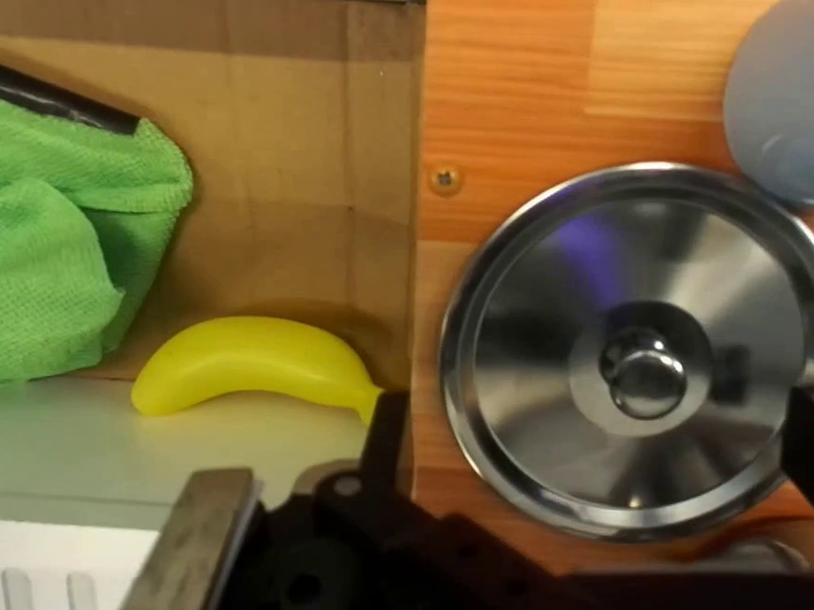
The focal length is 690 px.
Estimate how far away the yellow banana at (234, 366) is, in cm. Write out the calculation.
Physical size ≈ 8.3 cm
Edges: (146, 363), (368, 373)
Size in pixels = √((368 − 146)² + (373 − 363)²) = 222 px
Distance = focal length × physical size ÷ size in pixels = 690 × 8.3 ÷ 222 = 25.8 cm
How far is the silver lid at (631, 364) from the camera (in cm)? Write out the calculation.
Physical size ≈ 9.8 cm
Edges: (536, 519), (743, 182)
Size in pixels = √((743 − 536)² + (519 − 182)²) = 395 px
Distance = focal length × physical size ÷ size in pixels = 690 × 9.8 ÷ 395 = 17.1 cm
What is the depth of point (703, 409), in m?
0.17
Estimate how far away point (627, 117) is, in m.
0.16
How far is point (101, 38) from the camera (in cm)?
24.0
